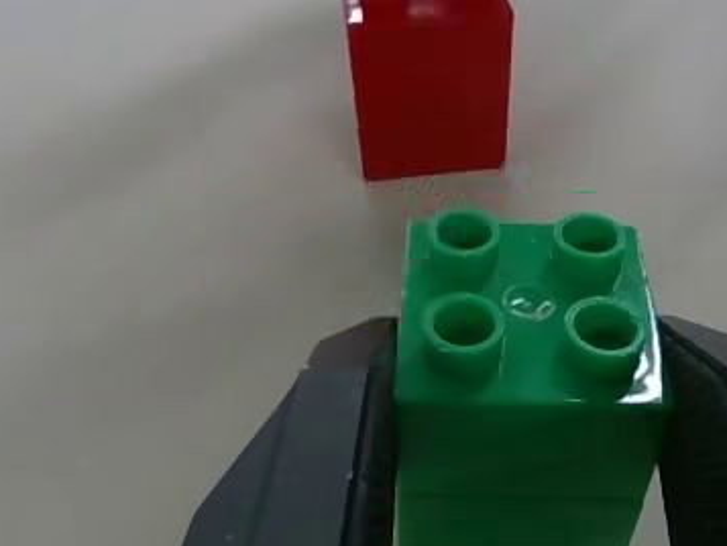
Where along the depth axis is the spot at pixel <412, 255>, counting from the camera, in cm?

10.6 centimeters.

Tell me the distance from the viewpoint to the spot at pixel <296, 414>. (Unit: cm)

7.7 centimeters.

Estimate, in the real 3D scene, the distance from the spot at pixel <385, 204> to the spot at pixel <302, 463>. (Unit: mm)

110 millimeters.

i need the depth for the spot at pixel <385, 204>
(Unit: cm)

17.6 centimeters.

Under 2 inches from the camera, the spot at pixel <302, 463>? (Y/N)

N.

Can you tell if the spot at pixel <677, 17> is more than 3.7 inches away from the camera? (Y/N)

Y.

